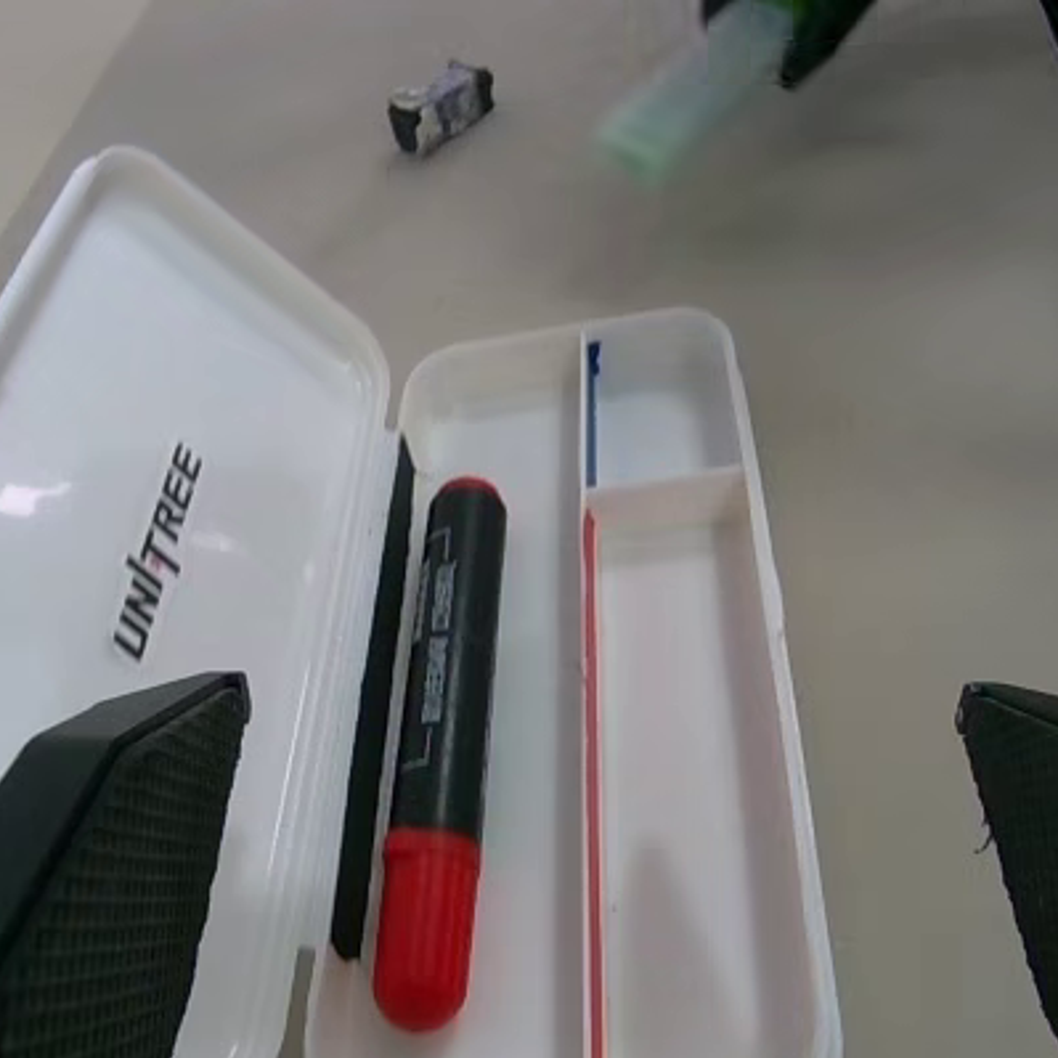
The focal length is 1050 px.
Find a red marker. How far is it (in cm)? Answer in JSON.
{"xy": [422, 953], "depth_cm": 18.4}
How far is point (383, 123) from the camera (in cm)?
40.2
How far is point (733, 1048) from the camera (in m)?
0.171
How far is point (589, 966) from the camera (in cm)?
18.3
